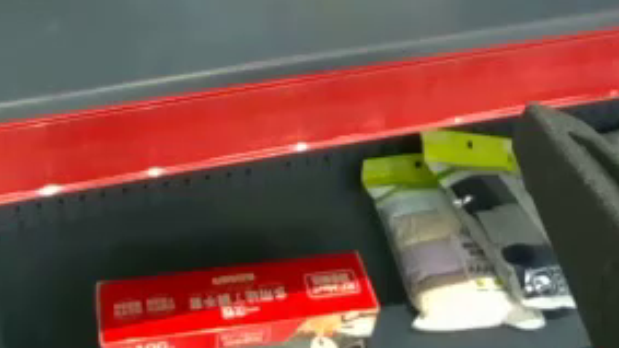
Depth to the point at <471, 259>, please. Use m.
0.794 m
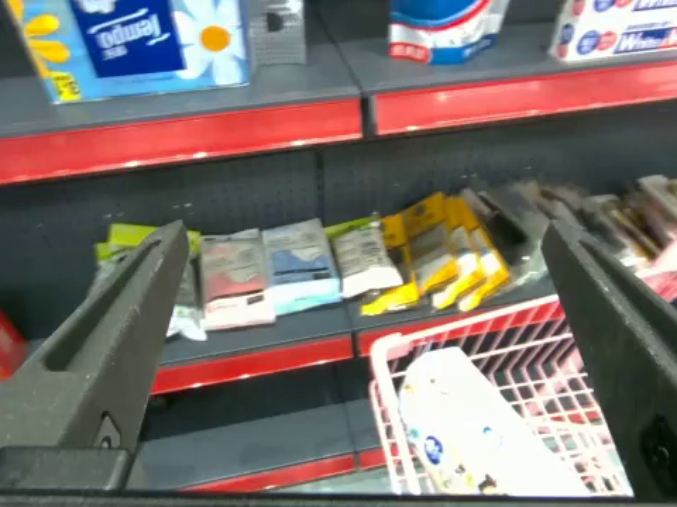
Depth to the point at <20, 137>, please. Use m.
0.414 m
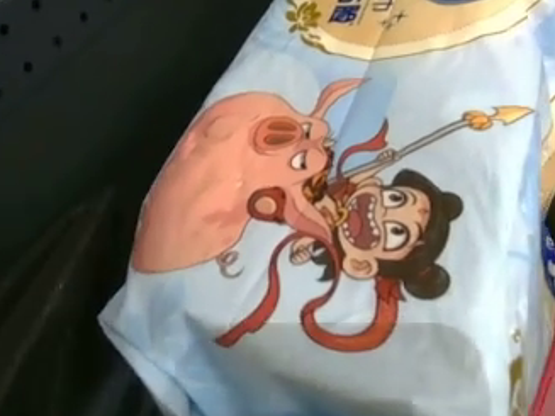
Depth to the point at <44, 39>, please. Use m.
0.340 m
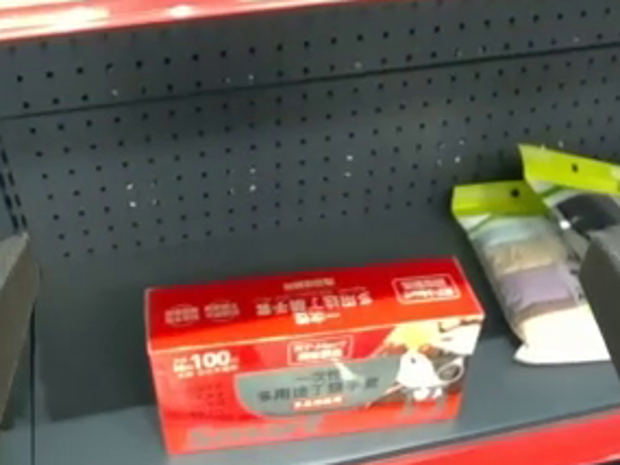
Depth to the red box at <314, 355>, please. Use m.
0.506 m
